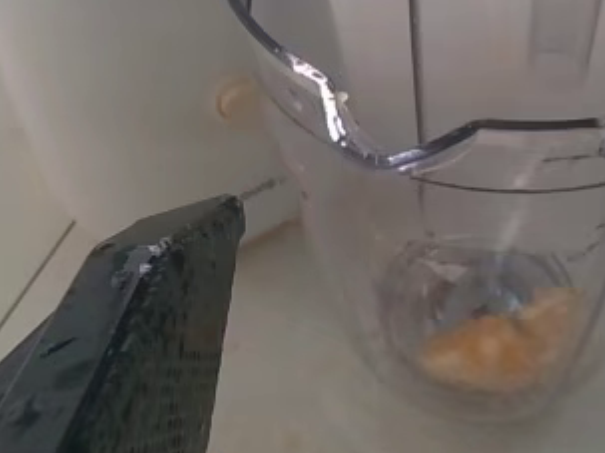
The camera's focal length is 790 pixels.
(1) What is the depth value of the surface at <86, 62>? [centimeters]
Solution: That's 27 cm.
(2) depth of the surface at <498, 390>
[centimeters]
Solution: 26 cm.
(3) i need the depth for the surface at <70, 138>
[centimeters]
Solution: The depth is 29 cm.
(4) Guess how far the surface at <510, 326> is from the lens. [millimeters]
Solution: I'd say 234 mm.
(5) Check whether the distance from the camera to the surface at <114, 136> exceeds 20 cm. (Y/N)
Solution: Y
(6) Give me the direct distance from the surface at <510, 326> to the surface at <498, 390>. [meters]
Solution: About 0.04 m.
